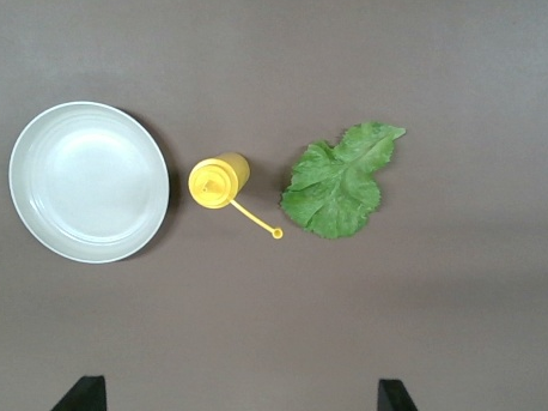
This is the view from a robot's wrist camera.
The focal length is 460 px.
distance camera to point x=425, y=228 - 586 millimetres
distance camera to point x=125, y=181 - 584 millimetres
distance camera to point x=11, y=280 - 621 millimetres
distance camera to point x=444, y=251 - 590 millimetres
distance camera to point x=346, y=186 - 573 millimetres
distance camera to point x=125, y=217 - 592 millimetres
